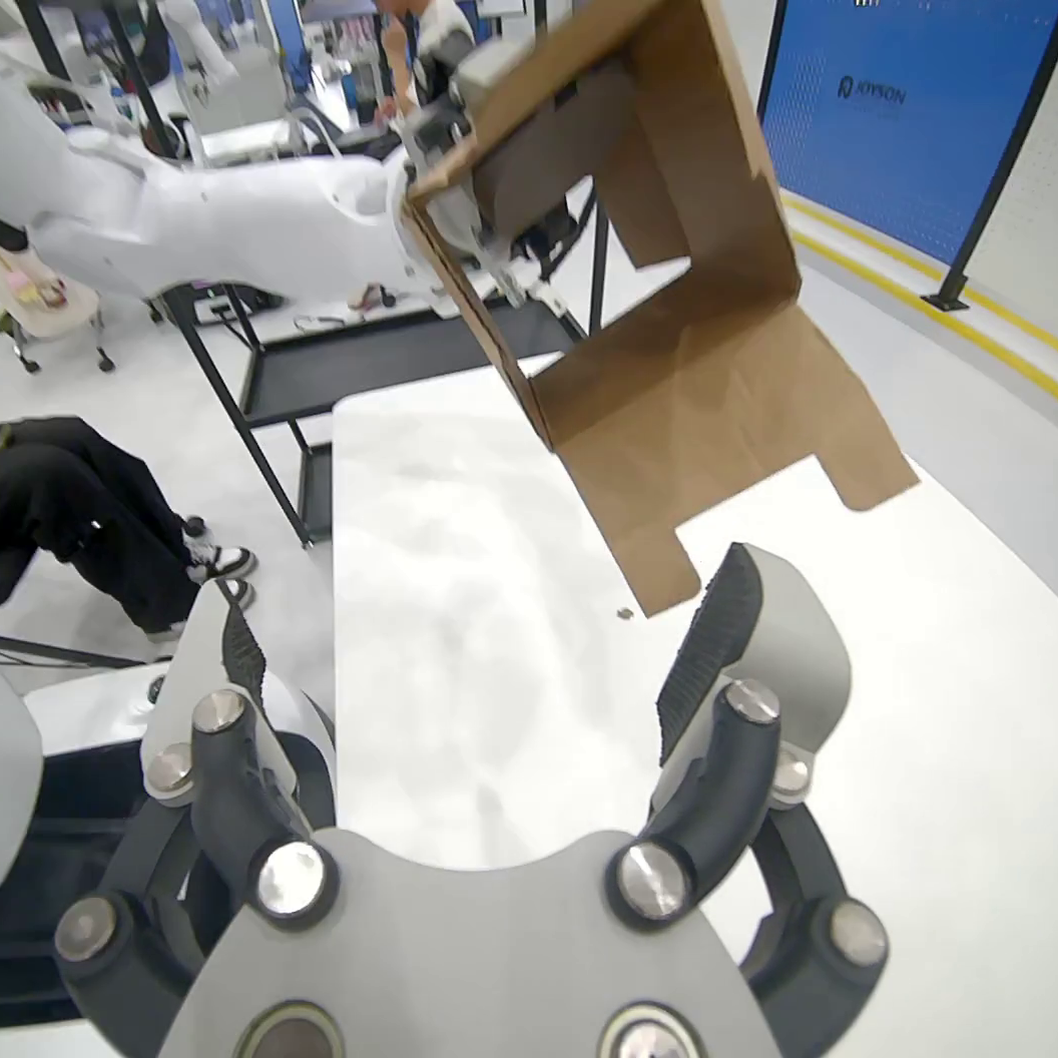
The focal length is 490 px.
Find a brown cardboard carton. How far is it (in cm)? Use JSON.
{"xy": [714, 384], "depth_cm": 13.7}
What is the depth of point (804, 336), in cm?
12.7
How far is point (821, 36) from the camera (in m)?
1.568
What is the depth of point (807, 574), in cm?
40.9
